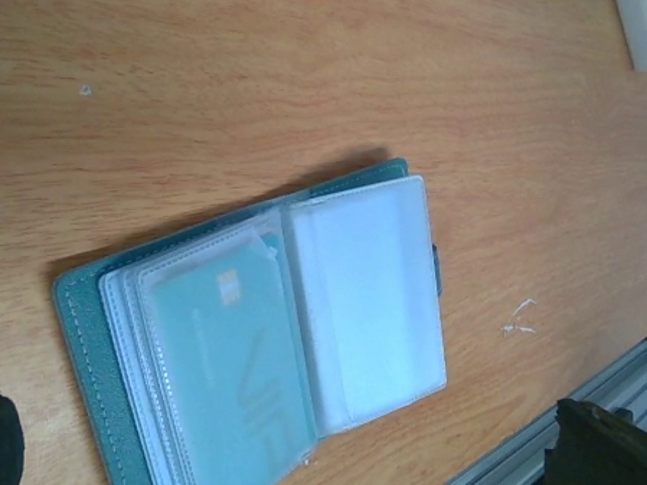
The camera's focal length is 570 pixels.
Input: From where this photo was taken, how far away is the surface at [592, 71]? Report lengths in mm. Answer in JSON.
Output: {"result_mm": 417}
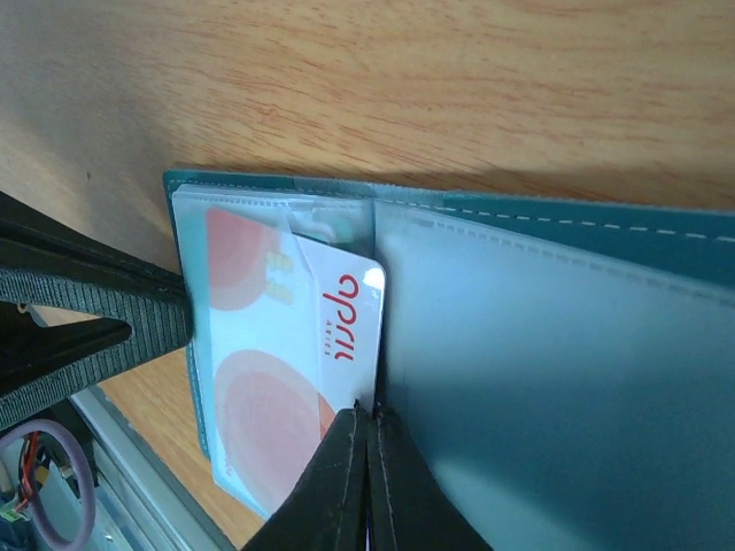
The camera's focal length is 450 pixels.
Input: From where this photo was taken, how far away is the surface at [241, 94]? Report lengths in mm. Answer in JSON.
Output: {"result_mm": 110}
